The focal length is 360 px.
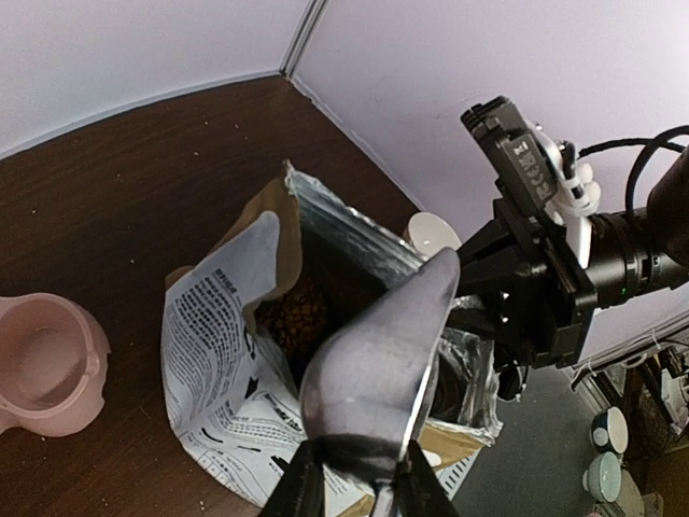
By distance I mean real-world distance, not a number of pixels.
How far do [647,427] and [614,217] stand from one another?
1458mm

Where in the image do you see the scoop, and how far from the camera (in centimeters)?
(377, 355), 9.1 centimeters

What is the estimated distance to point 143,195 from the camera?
0.466 m

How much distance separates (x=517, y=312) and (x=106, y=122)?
0.662 metres

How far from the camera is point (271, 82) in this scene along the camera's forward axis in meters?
0.743

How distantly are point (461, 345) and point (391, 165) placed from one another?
25.22 inches

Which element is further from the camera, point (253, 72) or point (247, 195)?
point (253, 72)

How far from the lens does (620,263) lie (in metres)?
0.168

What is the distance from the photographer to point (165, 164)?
509mm

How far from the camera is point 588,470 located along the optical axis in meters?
0.559

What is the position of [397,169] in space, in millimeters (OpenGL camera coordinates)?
(98, 219, -787)

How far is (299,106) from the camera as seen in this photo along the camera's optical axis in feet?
2.427

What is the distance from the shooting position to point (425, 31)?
0.593 metres

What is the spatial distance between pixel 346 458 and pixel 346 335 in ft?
0.108

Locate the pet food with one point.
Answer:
[296,312]

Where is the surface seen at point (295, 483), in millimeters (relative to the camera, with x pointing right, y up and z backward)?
(-12, -45, -67)

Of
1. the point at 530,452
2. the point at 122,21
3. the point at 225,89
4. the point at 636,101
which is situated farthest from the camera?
the point at 225,89

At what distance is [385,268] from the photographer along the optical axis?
0.660ft

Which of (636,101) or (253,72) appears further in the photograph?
(253,72)
